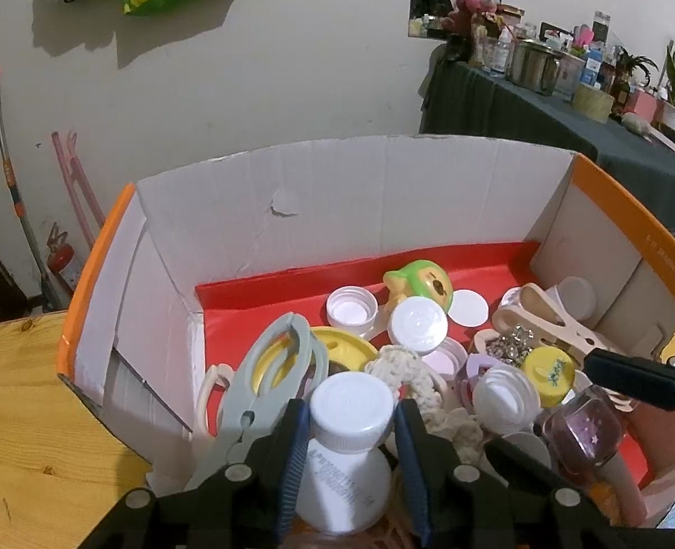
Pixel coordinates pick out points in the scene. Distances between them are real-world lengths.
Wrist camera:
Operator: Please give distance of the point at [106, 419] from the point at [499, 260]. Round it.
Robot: Roughly 10 inches.
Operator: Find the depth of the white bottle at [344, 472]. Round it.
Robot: I'd estimate 4 inches.
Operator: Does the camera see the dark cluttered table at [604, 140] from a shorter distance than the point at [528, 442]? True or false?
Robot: false
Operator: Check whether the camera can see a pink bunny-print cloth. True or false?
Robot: false
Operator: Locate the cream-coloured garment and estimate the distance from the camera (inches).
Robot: No cream-coloured garment in view, so I can't say.
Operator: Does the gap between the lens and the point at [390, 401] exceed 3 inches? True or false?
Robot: true
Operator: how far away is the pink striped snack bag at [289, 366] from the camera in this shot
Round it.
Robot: No pink striped snack bag in view, so I can't say.
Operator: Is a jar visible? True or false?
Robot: true
